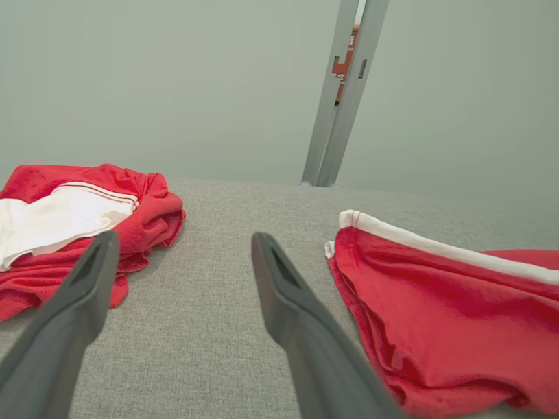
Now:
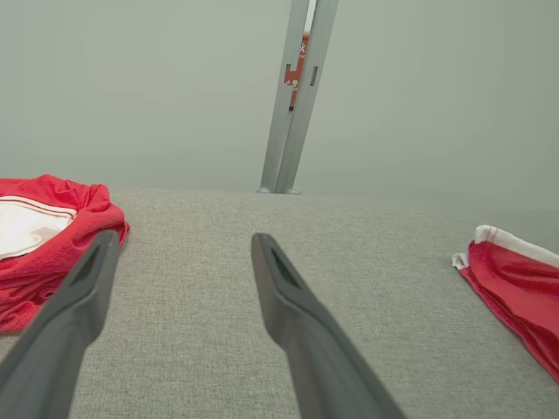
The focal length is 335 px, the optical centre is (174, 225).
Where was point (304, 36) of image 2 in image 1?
[354, 28]
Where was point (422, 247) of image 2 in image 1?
[480, 244]
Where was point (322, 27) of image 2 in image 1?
[372, 20]
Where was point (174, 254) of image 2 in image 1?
[230, 241]
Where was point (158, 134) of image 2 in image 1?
[201, 127]
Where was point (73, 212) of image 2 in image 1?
[134, 199]
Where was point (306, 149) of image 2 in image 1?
[352, 143]
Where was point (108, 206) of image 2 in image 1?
[166, 193]
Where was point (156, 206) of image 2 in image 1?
[207, 195]
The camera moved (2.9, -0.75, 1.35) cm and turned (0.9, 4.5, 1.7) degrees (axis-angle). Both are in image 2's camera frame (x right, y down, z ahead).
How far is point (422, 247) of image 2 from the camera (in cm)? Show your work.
Match in image 1: (480, 244)
Lens distortion: too large to triangulate
Estimated depth ≈ 33.6 cm
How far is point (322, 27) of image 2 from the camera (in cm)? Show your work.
Match in image 1: (372, 20)
Lens distortion: too large to triangulate
Estimated depth ≈ 60.4 cm
